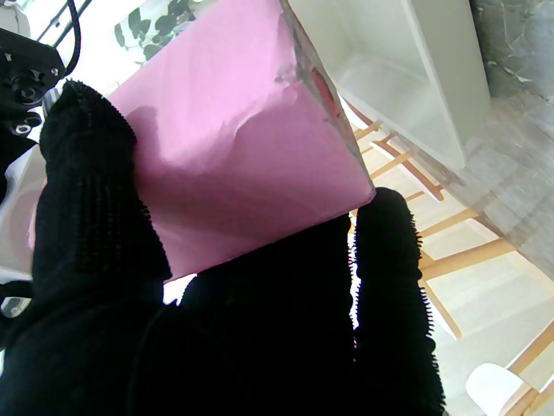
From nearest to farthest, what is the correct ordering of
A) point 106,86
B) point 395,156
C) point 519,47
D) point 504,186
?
point 519,47, point 504,186, point 395,156, point 106,86

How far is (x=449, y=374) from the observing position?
1.115 ft

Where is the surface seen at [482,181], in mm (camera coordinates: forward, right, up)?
(345, 209, 27)

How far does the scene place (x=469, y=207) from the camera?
0.434 m

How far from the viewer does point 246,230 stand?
96 millimetres

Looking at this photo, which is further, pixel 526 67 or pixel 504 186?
pixel 504 186

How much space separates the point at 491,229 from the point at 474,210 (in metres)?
0.029

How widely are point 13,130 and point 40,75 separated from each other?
47mm

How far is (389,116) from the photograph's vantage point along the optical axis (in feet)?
0.979

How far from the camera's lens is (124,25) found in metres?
0.966

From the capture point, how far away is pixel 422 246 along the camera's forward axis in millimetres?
426

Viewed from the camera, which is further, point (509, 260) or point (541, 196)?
point (509, 260)

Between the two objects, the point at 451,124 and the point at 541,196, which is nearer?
the point at 451,124

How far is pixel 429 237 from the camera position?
431 mm

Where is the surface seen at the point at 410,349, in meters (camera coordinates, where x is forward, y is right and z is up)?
(0.103, 0.042, -0.045)

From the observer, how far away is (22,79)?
176mm

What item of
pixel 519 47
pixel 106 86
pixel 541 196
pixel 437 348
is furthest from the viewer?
pixel 106 86

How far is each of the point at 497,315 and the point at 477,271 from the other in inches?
2.03

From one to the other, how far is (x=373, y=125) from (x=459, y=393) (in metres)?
0.414

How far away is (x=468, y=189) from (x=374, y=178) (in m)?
0.142

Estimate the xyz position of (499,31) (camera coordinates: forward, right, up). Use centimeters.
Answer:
(18.3, 12.0, 9.6)

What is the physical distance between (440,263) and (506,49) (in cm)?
27.9

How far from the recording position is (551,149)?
21.6 centimetres
